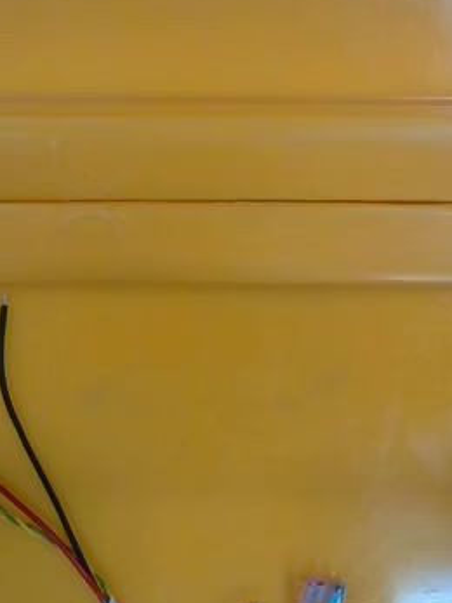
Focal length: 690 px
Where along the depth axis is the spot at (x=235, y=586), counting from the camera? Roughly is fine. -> about 9 inches
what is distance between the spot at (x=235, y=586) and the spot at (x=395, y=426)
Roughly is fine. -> about 3 inches
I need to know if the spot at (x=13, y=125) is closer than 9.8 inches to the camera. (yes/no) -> yes
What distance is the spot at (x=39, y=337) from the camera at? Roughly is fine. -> about 8 inches
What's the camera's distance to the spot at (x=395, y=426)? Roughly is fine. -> about 8 inches
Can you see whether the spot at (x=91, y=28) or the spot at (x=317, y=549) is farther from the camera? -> the spot at (x=317, y=549)
